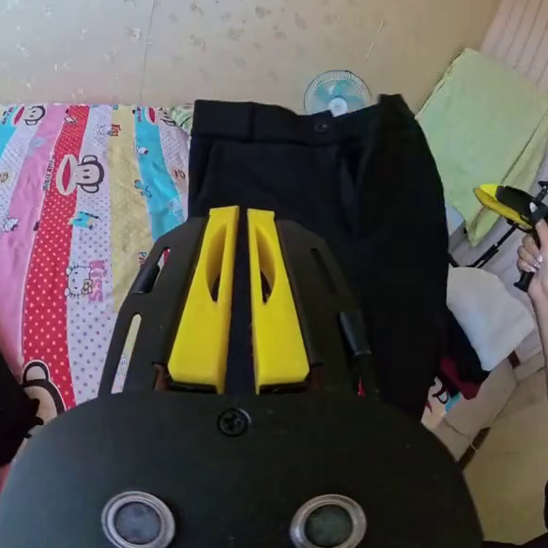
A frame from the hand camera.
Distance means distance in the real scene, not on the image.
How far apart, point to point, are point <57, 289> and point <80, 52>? 108 centimetres
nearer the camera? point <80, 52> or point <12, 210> Point <12, 210>
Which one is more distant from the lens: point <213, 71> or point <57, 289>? Point <213, 71>
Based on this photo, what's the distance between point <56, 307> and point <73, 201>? 34 centimetres
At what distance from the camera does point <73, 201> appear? 61 centimetres
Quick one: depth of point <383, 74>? 132 centimetres
